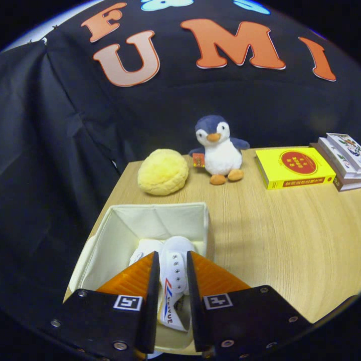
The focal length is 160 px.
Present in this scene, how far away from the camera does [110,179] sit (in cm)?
92.4

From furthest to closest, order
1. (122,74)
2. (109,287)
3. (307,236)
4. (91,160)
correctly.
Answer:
(91,160) → (122,74) → (307,236) → (109,287)

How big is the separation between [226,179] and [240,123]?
29.9 centimetres

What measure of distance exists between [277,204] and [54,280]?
43.30 inches

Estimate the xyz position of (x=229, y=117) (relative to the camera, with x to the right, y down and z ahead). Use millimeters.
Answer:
(201, -293, 599)

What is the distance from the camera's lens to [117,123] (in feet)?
2.533

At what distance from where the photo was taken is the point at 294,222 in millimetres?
328

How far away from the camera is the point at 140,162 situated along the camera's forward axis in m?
0.740

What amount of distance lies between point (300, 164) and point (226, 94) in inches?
15.19

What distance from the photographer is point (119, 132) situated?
32.13 inches

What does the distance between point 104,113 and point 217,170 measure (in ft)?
2.161

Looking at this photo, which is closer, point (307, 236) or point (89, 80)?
point (307, 236)

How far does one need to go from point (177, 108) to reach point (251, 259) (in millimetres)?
659

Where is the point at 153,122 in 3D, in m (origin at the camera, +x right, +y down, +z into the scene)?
(-0.121, -0.313, 0.716)

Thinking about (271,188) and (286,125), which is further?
(286,125)

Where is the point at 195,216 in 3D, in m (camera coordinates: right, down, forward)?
(0.026, 0.070, 0.272)

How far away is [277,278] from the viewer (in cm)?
23.6

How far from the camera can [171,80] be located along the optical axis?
53.2 cm

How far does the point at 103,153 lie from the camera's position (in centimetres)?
85.8

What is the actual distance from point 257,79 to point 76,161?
926 mm

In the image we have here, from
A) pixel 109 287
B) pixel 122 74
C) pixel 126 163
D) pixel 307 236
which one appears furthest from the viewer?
pixel 126 163

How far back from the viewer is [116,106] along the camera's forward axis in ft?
2.239

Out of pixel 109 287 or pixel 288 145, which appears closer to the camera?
pixel 109 287
